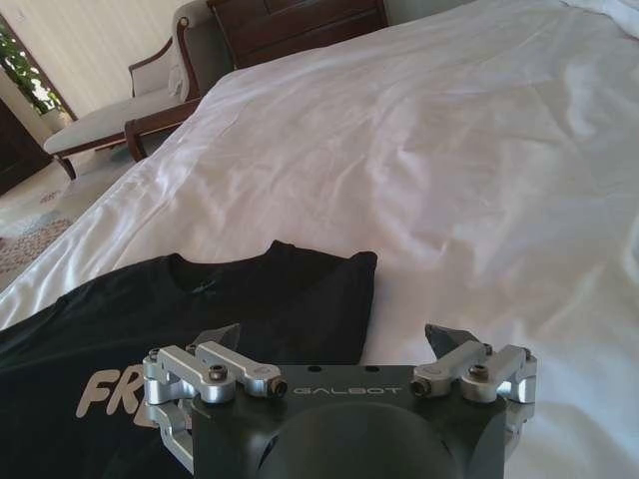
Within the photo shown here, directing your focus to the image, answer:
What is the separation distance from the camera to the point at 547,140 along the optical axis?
19.00 inches

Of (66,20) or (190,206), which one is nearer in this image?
(190,206)

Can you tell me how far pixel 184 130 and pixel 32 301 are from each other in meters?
0.673

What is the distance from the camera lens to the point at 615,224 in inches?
13.96

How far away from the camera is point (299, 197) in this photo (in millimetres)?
583

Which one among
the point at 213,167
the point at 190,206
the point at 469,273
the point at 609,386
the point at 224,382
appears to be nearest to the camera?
the point at 224,382

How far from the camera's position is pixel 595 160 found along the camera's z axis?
42.5cm

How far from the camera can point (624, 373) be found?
24.4cm

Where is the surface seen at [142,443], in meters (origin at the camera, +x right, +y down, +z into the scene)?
(-0.152, 0.178, 0.342)

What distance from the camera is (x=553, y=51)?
0.665 meters

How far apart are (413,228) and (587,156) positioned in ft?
0.684

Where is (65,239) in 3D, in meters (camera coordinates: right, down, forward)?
(-0.497, -0.005, 0.775)

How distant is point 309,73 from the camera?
1089 millimetres

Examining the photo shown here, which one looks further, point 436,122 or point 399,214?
point 436,122

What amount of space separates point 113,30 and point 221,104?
118.78 inches

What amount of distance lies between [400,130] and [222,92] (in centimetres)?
90.2

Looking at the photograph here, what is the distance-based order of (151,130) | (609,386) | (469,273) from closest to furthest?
1. (609,386)
2. (469,273)
3. (151,130)

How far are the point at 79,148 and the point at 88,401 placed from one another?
3674 mm

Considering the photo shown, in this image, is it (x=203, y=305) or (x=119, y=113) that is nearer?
(x=203, y=305)

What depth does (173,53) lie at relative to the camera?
3.112 metres

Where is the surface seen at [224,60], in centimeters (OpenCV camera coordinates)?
(-72.3, -146.6, 312.2)

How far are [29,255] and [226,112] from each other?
2169 mm

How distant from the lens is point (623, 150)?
1.383 ft
